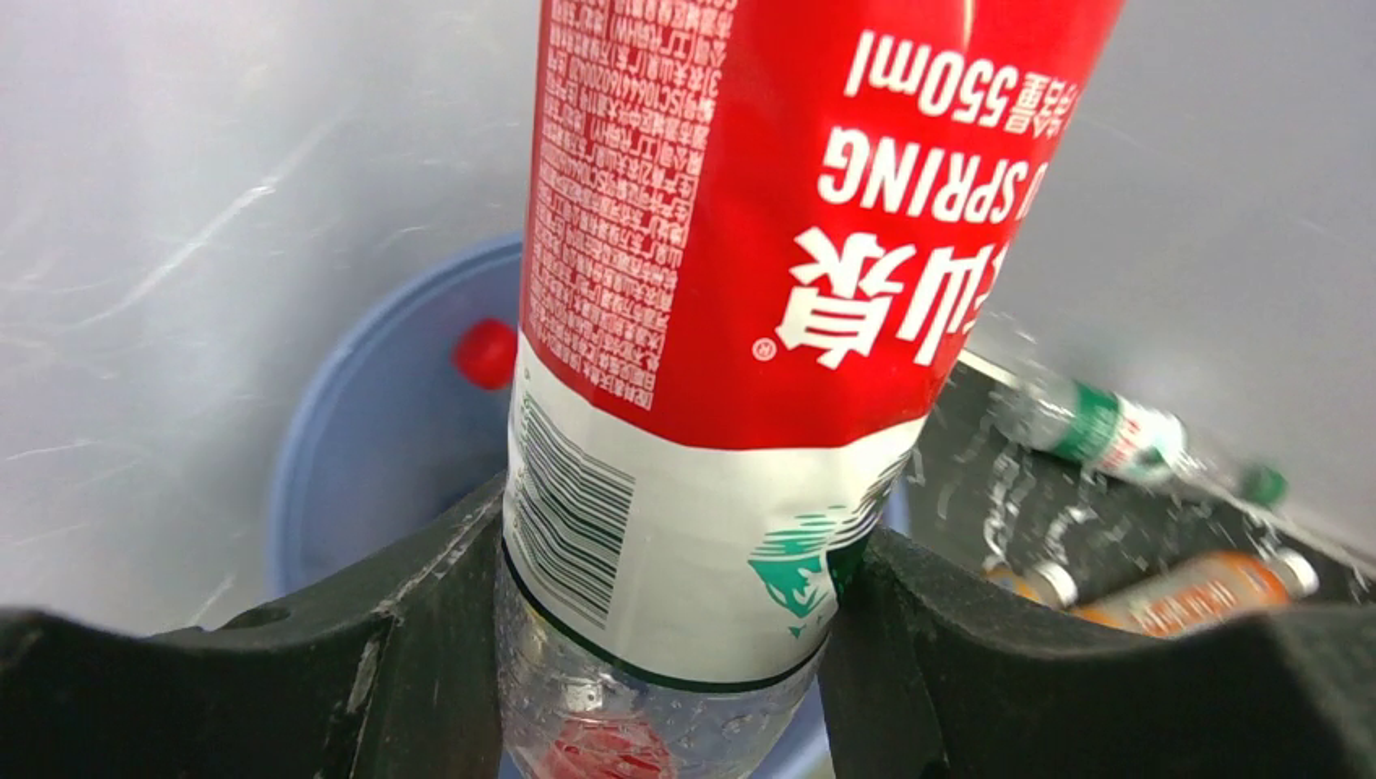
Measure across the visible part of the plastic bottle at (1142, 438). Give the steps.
True span: about 6.0 cm
Endpoints: (1127, 480), (1154, 409)
Span in pixels = sqrt((1154 - 1127)^2 + (480 - 409)^2) = 76 px
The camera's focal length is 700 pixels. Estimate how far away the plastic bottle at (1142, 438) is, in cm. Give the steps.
Depth = focal length * true span / span in pixels = 700 * 6.0 / 76 = 55.3 cm
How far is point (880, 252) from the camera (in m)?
0.068
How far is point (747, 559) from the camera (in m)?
0.086
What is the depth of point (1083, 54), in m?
0.066
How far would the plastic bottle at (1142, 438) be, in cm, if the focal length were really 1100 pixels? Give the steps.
Depth = focal length * true span / span in pixels = 1100 * 6.0 / 76 = 86.8 cm
